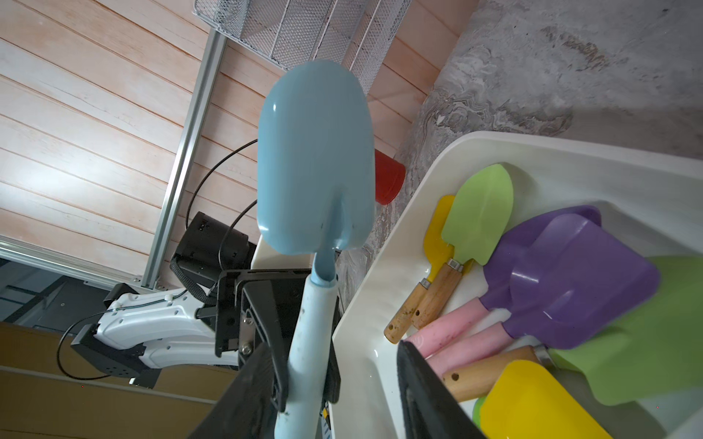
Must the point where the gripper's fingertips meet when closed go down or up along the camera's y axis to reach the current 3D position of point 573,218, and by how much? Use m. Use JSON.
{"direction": "up", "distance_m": 0.050}

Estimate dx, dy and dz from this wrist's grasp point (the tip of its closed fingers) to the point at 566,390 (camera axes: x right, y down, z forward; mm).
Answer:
(149, 55, 64)

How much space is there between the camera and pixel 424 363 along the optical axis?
79 mm

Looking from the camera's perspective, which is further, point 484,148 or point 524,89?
point 524,89

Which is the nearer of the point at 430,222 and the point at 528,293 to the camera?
the point at 528,293

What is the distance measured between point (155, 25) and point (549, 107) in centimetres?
67.1

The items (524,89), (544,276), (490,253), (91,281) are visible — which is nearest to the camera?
(544,276)

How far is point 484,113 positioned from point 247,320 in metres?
0.38

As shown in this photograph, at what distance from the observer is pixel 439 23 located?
0.53 metres

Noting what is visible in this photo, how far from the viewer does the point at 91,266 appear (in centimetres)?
63.1

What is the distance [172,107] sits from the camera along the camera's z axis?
21.10 inches

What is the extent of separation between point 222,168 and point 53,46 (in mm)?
359

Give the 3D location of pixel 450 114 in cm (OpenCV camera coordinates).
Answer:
(19.3, -16.3, 41.8)

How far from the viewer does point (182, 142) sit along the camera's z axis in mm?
544

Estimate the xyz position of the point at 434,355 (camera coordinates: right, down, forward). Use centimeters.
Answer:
(9.8, 13.1, 24.7)

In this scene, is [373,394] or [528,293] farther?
[373,394]

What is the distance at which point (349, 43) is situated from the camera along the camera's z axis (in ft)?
1.55

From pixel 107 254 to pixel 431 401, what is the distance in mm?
843

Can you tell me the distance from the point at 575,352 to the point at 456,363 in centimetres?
9.0

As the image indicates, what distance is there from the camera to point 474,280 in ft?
0.87

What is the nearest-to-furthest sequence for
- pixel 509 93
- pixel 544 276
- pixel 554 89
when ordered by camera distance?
pixel 544 276, pixel 554 89, pixel 509 93

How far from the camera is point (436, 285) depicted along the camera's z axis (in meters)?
0.27

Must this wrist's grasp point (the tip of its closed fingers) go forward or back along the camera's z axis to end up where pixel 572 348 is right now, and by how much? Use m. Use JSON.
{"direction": "forward", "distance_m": 0.071}

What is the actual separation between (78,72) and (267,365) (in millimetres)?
717

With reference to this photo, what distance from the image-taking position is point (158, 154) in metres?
0.57

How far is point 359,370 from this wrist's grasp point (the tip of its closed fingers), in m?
0.29

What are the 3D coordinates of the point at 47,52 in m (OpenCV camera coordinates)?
(-0.566, -0.300, 0.477)
